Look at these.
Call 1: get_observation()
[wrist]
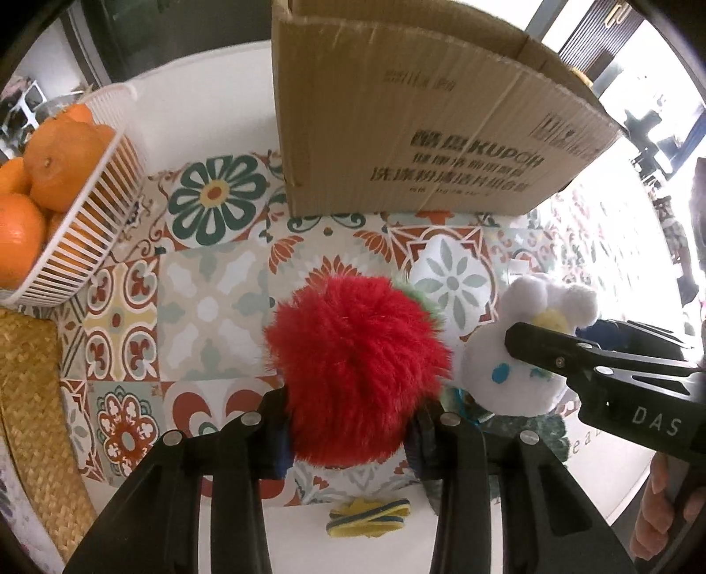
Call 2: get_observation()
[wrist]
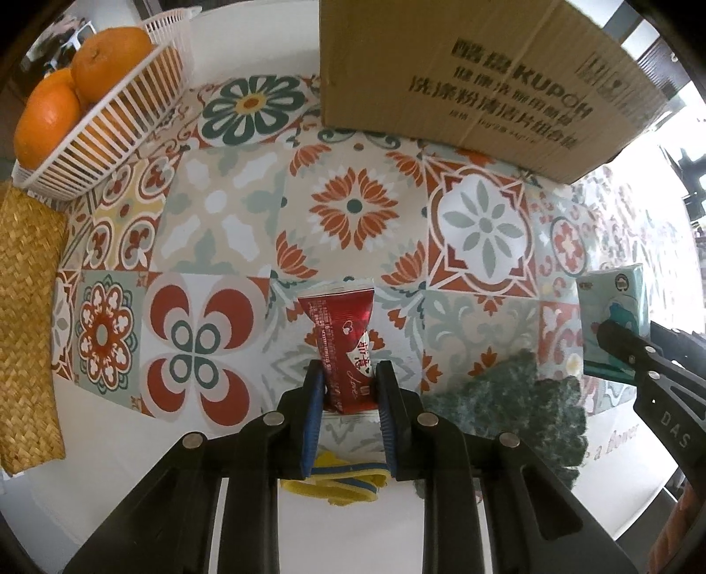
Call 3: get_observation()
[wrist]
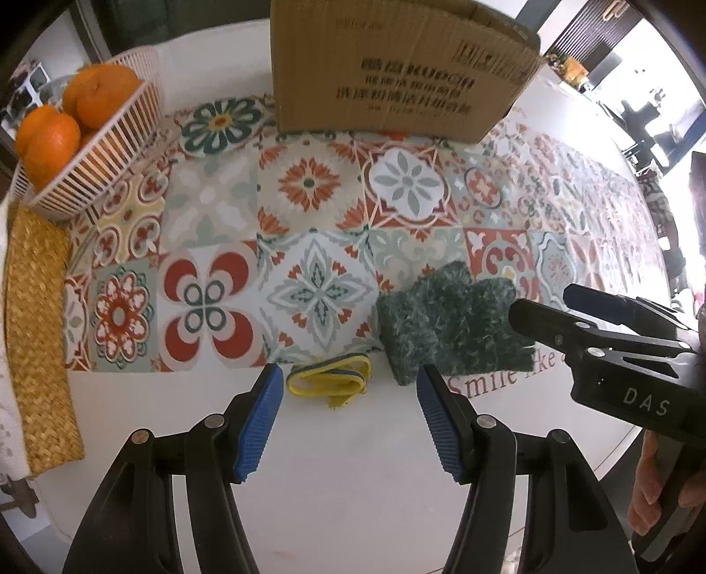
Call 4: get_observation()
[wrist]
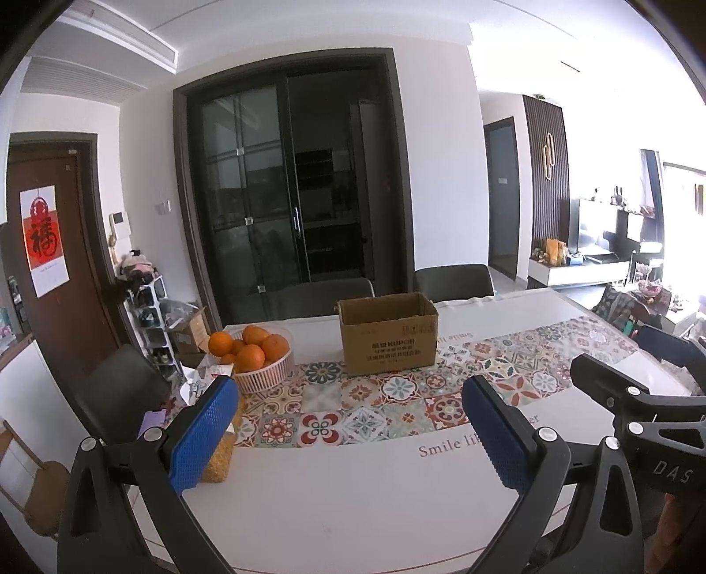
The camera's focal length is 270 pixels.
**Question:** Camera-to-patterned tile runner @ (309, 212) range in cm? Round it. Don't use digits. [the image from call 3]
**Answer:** twenty-two centimetres

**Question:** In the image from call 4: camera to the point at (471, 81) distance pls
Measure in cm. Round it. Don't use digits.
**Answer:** one hundred thirty-two centimetres

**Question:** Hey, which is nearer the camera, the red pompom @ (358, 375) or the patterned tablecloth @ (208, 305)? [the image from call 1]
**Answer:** the red pompom

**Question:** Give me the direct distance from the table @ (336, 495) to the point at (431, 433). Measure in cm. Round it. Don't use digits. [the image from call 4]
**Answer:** twenty-two centimetres

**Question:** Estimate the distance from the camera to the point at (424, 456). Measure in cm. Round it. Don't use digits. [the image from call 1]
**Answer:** six centimetres

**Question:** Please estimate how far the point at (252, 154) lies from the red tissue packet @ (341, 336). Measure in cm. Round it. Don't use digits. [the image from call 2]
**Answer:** fifteen centimetres

